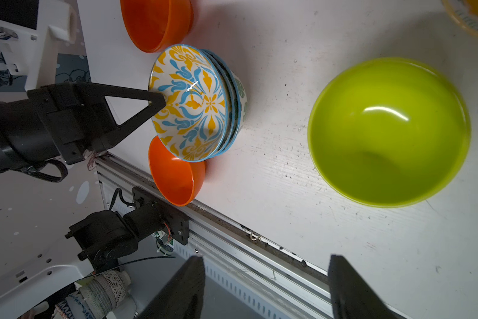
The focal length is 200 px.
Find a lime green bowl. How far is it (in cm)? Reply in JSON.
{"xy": [389, 130], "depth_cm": 19.4}
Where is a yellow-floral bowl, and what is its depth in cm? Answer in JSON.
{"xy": [193, 121], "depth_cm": 26.8}
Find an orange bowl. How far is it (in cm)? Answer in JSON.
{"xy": [177, 176], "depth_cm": 35.6}
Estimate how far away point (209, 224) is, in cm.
38.8
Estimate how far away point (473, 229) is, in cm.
18.8
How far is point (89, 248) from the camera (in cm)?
34.0
